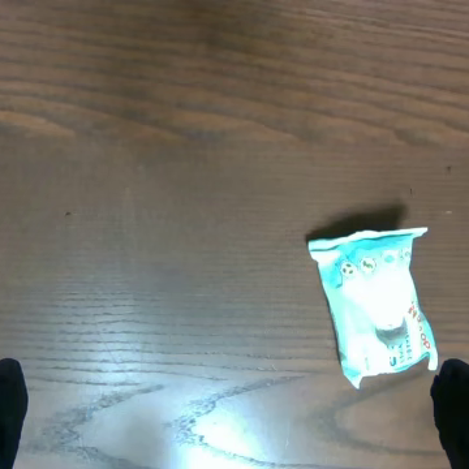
Say whether the arm needs to shift left or right to align with the packet. Answer: Going by the photo, right.
Is the gripper going to be short of the packet even after moving 10 in in the direction it points? (yes/no) Answer: no
